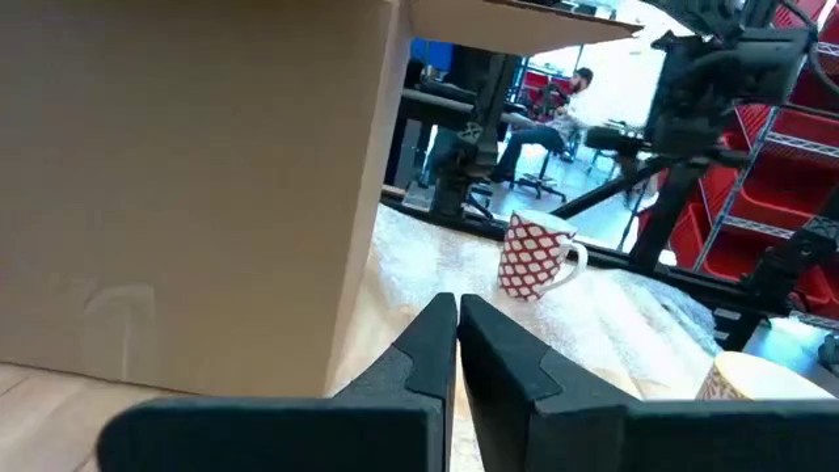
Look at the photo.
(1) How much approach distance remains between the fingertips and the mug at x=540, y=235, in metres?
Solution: 0.390 m
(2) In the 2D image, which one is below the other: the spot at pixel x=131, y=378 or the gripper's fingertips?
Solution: the spot at pixel x=131, y=378
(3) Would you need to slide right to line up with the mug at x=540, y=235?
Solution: yep
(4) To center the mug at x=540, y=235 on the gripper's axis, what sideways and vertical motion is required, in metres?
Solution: right by 0.131 m and down by 0.115 m
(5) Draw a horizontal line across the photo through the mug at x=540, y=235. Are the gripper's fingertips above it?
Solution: nope
